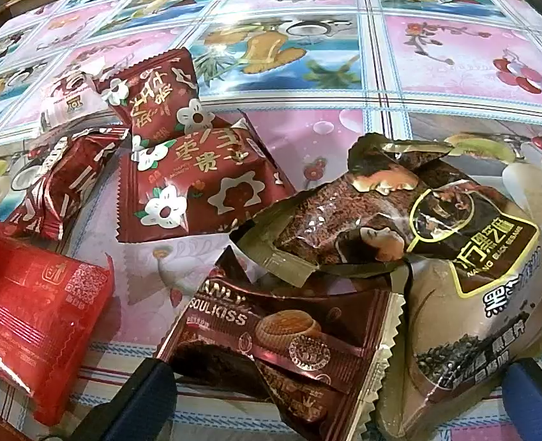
(1) Point to the black sesame bag.
Solution: (467, 284)
(2) At which pixel can you see a brown Soulkiss packet, and how far away, in m?
Solution: (288, 341), 0.10 m
(3) Using depth, how far is the point at (225, 199) from the point at (535, 290) (m)? Roughly is fine.
Solution: 0.11
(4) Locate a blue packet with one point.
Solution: blue packet not found
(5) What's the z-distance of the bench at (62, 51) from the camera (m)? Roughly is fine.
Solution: no bench in this image
(6) What's the distance from my viewpoint to the point at (404, 202) (m)? Roughly is fine.
Solution: 0.10
